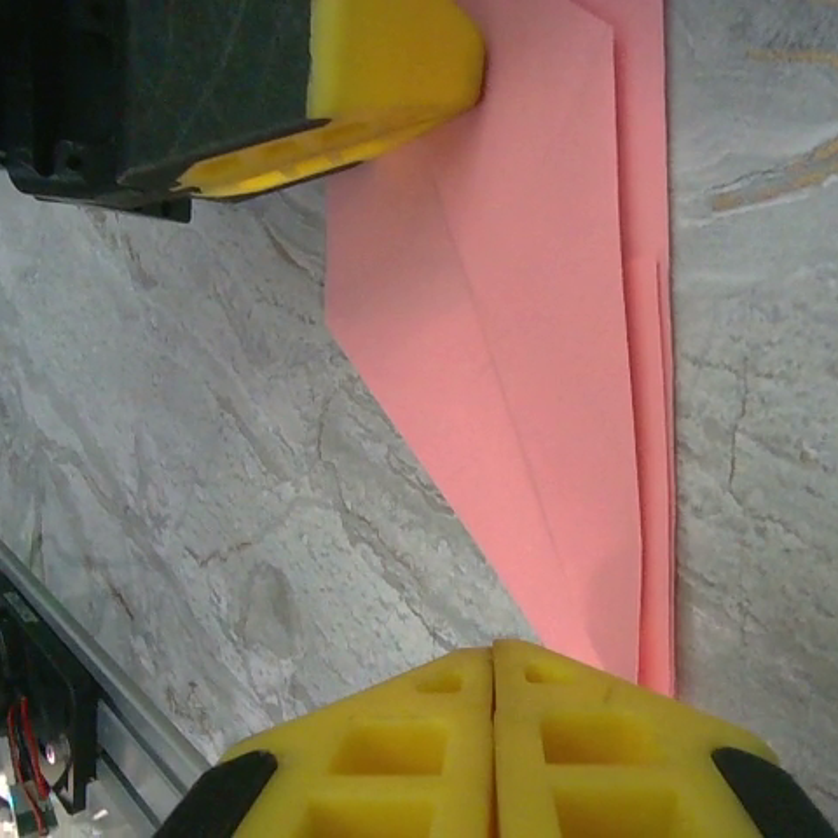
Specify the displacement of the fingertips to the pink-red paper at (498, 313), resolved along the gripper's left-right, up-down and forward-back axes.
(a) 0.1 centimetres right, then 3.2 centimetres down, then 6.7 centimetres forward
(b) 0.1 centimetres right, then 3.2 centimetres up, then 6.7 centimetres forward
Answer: (b) 0.1 centimetres right, then 3.2 centimetres up, then 6.7 centimetres forward
